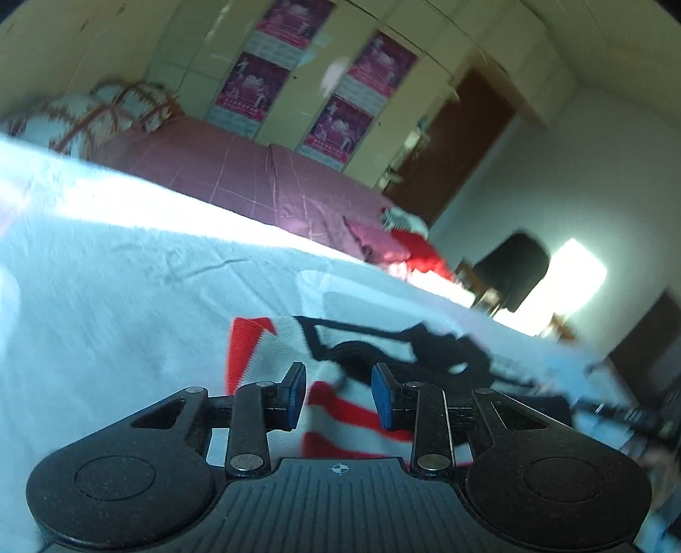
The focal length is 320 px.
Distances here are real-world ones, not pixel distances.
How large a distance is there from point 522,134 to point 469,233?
4.492 feet

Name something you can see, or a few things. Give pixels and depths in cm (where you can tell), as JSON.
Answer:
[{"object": "big pale blue bedsheet", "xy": [128, 298], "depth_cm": 16.4}, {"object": "striped sweater", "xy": [273, 353]}]

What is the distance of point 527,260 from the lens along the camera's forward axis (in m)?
2.53

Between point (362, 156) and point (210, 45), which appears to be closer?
point (210, 45)

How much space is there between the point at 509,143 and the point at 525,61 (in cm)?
110.8

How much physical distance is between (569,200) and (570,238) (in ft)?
1.27

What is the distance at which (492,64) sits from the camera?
6.824ft

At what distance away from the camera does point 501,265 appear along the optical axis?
2.71 metres

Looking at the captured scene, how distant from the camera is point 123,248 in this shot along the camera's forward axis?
0.19 m

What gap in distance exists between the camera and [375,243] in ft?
3.94

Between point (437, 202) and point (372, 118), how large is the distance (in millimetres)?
1591

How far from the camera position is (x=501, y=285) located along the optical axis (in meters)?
2.65

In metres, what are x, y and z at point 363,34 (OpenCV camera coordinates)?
(0.180, -1.926, 1.791)

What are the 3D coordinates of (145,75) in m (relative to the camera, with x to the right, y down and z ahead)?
(-1.398, -1.562, 1.565)

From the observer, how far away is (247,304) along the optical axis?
0.23 m

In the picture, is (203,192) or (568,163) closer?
(203,192)

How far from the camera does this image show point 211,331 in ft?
0.62

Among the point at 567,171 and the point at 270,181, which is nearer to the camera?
the point at 270,181
